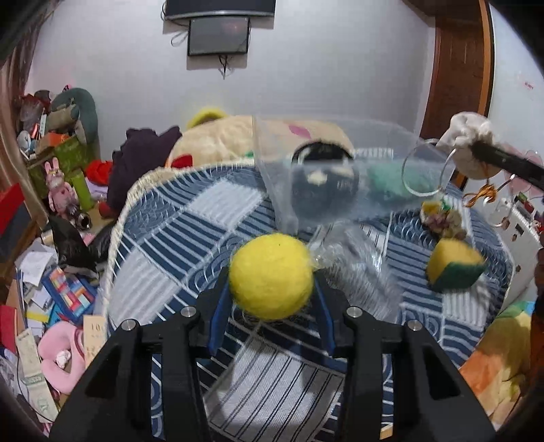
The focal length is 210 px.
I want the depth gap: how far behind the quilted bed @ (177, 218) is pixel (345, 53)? 0.961 m
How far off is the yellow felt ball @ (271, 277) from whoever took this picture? 0.093 m
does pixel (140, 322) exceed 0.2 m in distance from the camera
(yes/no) no
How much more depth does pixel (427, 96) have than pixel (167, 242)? 1.265 m
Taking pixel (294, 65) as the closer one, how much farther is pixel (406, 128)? 0.545 m
